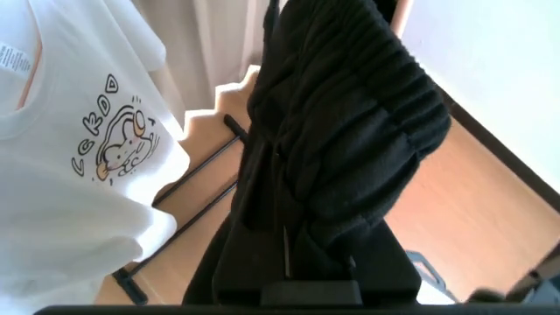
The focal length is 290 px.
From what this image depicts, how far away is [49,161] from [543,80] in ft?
5.299

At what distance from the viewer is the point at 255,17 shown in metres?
1.040

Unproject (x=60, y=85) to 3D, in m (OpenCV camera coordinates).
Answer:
(-0.270, -0.088, 0.353)

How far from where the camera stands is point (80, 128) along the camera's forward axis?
40.1 centimetres

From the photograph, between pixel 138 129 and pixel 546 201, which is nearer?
pixel 138 129

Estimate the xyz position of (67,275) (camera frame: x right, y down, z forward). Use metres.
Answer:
(-0.252, 0.144, 0.338)

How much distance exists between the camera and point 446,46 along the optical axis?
134.1cm

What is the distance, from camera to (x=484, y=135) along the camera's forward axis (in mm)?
1491

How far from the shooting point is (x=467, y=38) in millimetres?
1246

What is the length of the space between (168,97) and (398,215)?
112.3 cm

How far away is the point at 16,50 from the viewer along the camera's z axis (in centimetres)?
29.3

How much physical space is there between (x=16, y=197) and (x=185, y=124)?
105.9 centimetres

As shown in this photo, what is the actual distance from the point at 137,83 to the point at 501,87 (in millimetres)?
1492

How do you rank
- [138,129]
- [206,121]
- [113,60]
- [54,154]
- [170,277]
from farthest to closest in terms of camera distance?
[206,121] → [170,277] → [138,129] → [113,60] → [54,154]

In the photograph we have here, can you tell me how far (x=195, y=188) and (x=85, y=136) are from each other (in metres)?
0.844

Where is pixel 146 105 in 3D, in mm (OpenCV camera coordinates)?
(-281, -108, 611)

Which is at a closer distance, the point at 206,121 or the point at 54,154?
the point at 54,154

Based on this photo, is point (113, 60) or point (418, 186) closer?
point (113, 60)

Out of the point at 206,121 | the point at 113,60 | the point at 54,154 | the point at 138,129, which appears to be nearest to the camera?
the point at 54,154

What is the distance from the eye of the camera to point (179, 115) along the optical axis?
3.852ft

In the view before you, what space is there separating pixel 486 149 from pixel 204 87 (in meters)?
1.498

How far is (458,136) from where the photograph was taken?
5.027ft

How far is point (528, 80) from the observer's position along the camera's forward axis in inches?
46.82
